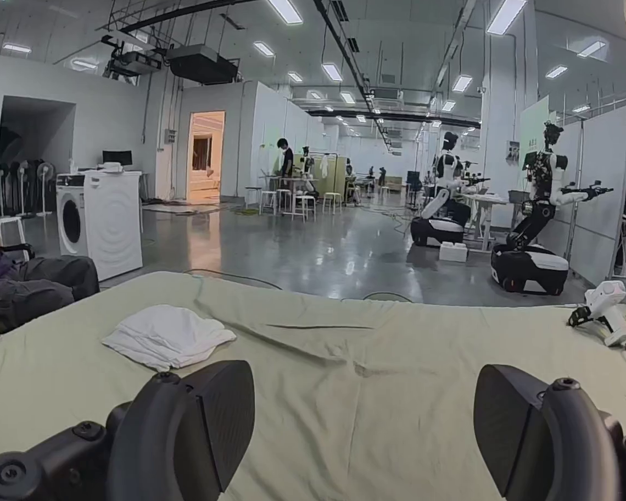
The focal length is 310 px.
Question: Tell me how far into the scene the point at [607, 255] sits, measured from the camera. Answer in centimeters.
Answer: Depth: 191.7 cm.

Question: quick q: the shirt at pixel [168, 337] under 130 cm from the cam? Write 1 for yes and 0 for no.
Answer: 1

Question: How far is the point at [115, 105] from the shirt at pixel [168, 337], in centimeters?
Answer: About 728.6 cm.

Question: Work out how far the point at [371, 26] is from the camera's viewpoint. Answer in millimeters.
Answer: 5689 mm from the camera.

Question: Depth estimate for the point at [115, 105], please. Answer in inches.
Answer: 221.2 in, roughly.

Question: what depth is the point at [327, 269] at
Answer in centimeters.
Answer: Maybe 289.0 cm.

